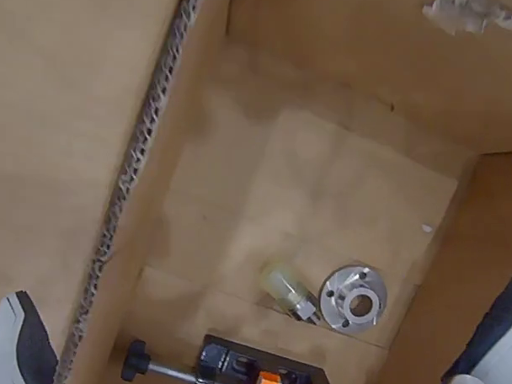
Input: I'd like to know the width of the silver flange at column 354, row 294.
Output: around 5.5 centimetres
